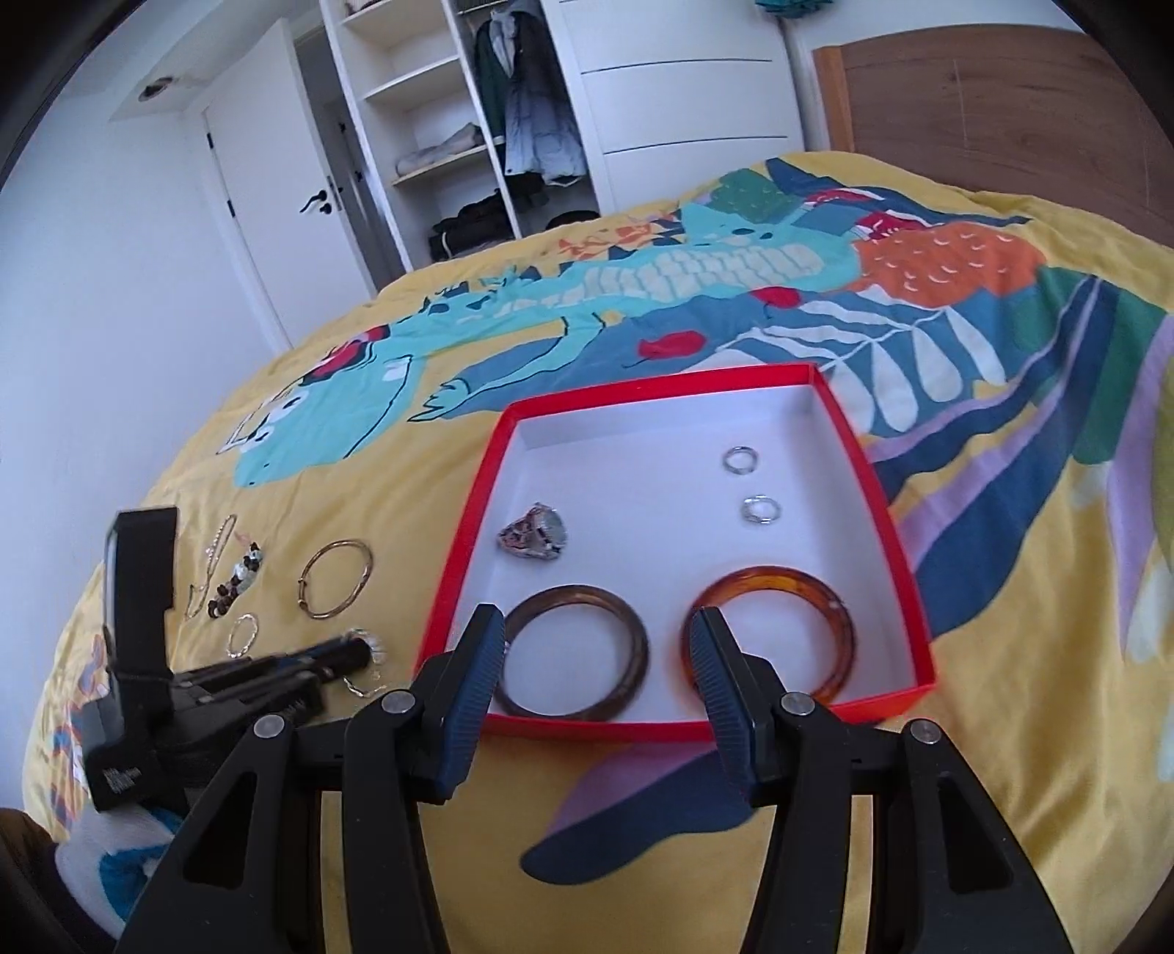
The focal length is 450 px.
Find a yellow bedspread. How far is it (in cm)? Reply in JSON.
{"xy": [968, 359], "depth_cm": 25.8}
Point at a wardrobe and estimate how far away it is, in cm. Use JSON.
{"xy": [646, 130], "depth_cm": 104.6}
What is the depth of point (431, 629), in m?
0.191
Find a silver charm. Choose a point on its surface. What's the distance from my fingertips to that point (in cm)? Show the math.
Where the fingertips would meet: at (601, 625), depth ≈ 12.9 cm
Silver charm: at (536, 534), depth ≈ 24.4 cm
Ahead = object depth - fingertip depth = 24.4 - 12.9 = 11.5 cm
Right of the fingertips ≈ -3.5 cm
Down from the fingertips ≈ -1.8 cm
Straight-line distance = √(ahead² + right² + down²) = √(11.5² + (-3.5)² + (-1.8)²) = 12.2 cm
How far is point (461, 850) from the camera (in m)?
0.138
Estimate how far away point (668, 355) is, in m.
0.373
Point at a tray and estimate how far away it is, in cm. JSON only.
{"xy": [625, 459], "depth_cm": 28.6}
